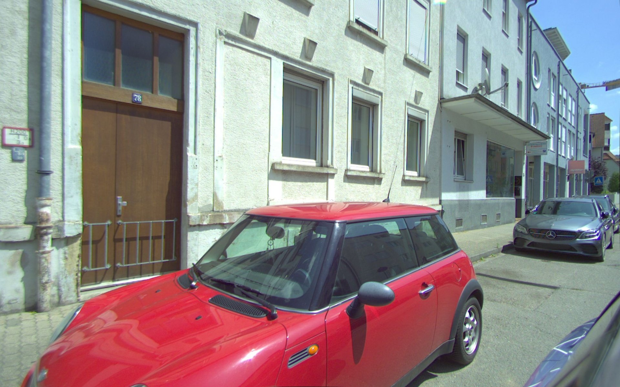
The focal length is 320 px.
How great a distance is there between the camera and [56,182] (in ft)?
12.3

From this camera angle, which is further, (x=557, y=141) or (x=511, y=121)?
(x=557, y=141)

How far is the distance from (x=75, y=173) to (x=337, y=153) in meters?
4.69

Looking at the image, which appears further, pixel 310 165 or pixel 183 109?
pixel 310 165

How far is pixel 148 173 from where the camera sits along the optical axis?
15.1 ft

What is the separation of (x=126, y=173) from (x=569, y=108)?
30.9m

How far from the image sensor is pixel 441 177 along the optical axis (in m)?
10.2

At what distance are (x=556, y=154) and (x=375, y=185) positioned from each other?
67.3 ft

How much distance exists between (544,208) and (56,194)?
11967mm

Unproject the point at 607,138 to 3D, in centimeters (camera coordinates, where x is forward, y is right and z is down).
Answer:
(5805, 5467, -893)

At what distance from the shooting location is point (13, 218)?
351cm

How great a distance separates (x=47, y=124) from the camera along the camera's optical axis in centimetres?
357

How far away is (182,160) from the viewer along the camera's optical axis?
16.0ft

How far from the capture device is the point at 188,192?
4.77 meters

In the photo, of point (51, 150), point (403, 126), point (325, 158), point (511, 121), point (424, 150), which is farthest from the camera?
point (511, 121)

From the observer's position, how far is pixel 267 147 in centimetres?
577

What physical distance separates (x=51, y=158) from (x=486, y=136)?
13428mm

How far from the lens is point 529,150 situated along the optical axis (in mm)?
16293

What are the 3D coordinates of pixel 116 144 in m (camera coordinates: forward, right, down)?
(4.33, -2.56, -0.59)

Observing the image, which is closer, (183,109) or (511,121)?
(183,109)

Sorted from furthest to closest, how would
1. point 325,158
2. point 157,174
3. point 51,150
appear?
1. point 325,158
2. point 157,174
3. point 51,150

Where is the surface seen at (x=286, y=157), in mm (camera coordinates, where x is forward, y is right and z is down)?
(6316, -374, -606)

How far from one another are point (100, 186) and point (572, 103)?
32219 mm
